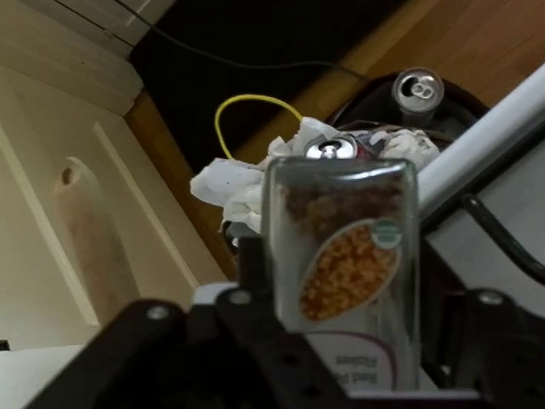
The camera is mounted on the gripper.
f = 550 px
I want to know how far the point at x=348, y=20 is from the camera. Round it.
~1.4 m
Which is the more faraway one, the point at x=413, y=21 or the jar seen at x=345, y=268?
The point at x=413, y=21
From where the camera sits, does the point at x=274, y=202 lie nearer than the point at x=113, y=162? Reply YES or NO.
YES
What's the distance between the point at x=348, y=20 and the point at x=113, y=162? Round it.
~0.7 m
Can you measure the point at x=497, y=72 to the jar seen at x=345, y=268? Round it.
~1.2 m
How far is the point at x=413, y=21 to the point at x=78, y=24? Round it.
~1.0 m
